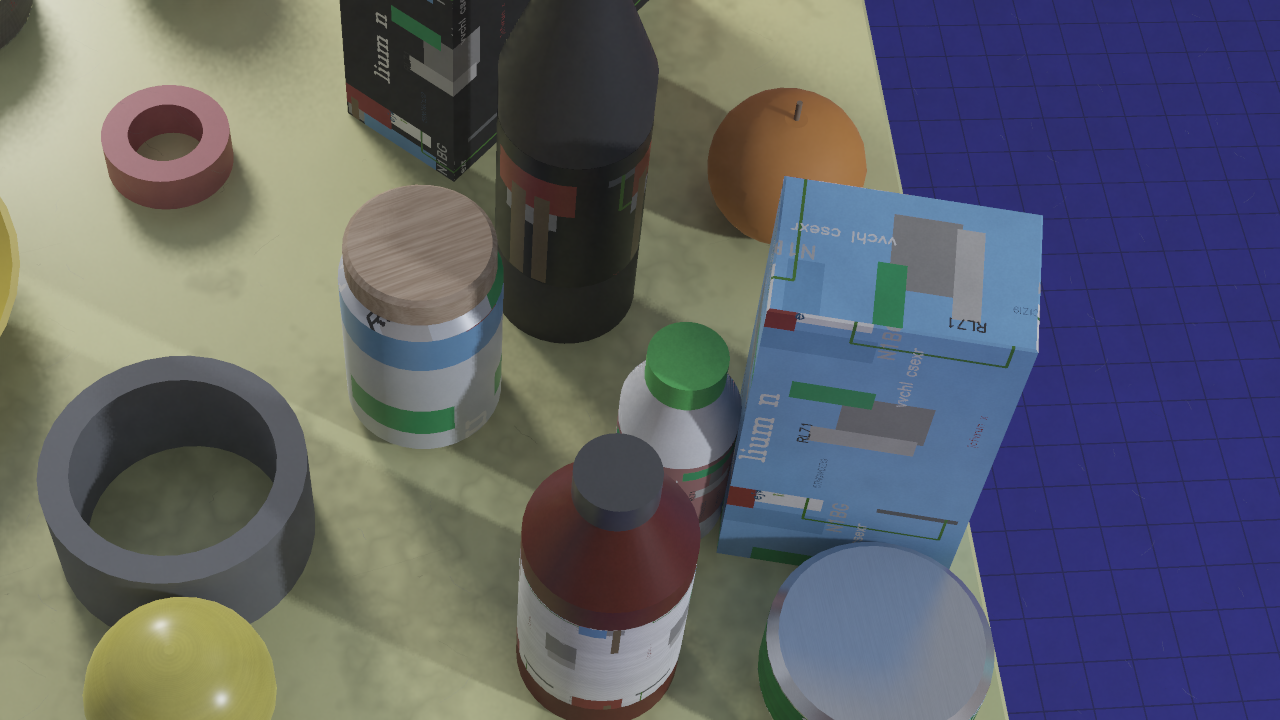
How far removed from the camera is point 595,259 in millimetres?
810

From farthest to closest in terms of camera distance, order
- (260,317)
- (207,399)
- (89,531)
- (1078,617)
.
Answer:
(1078,617) → (260,317) → (207,399) → (89,531)

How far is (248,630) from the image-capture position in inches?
28.19

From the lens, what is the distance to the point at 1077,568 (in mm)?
1657

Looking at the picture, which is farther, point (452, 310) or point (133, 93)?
point (133, 93)

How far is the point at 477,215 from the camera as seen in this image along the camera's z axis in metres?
0.762

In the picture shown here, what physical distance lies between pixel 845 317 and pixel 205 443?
0.286 meters

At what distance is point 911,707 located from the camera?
2.409ft

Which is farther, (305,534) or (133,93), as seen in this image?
(133,93)

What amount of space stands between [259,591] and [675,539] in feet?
0.564

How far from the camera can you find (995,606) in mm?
1633

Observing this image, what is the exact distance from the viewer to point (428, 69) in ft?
2.788

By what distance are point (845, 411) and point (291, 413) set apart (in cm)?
21.3

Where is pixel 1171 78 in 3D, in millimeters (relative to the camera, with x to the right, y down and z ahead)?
(514, -272, 1970)

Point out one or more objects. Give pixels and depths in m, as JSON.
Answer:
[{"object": "bottle", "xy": [605, 582], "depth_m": 0.679}]

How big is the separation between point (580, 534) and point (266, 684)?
12.9 centimetres

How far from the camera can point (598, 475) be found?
0.666 meters

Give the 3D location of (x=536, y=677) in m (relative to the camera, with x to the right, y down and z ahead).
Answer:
(-0.038, 0.117, 0.748)
